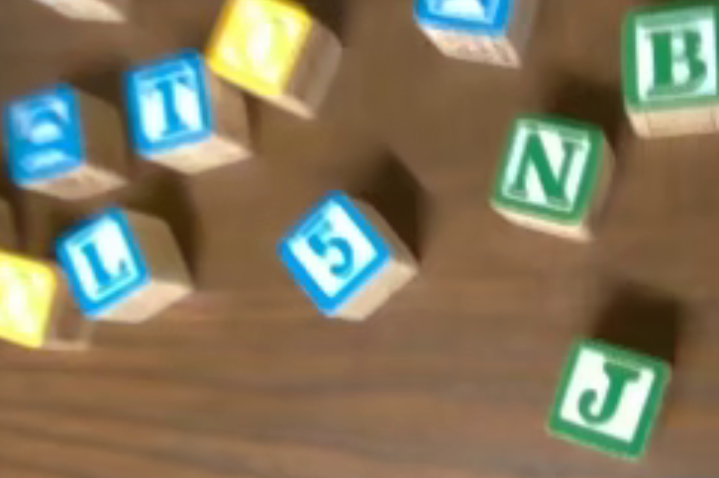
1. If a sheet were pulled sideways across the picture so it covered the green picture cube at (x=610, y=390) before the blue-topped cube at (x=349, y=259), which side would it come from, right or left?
right
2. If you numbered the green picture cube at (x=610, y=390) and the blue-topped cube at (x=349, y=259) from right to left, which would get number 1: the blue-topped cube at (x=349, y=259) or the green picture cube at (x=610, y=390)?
the green picture cube
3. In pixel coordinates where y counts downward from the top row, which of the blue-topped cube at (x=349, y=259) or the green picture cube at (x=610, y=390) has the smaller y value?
the blue-topped cube
